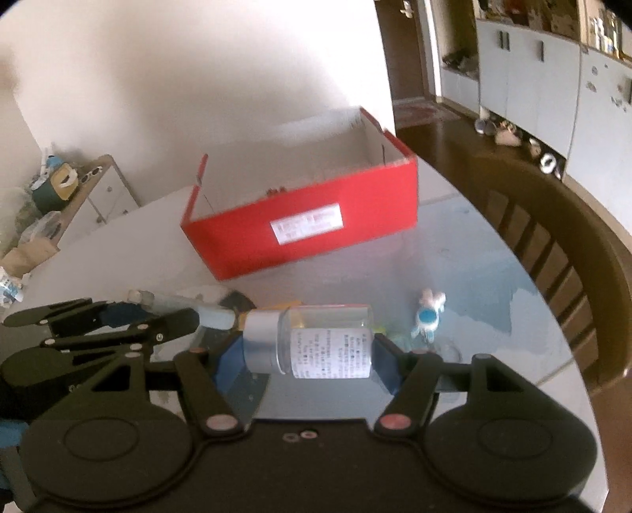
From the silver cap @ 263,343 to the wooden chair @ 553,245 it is 0.475m.
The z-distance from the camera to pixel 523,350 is 0.229m.
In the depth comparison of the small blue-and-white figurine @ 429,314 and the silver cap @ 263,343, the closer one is the silver cap.
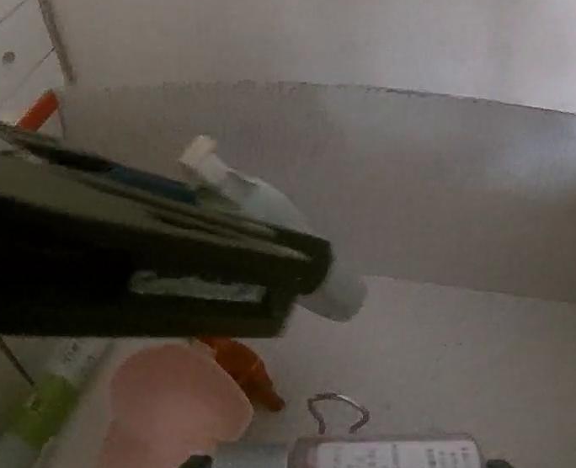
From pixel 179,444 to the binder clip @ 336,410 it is 0.070m.
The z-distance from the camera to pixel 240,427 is 0.243m.
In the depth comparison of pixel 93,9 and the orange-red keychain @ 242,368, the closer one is the orange-red keychain @ 242,368.
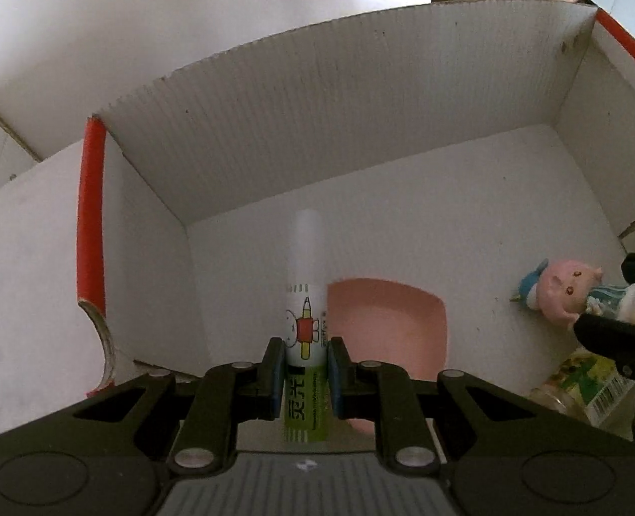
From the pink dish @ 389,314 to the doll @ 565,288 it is 0.087m.
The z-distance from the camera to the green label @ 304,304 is 0.139m.
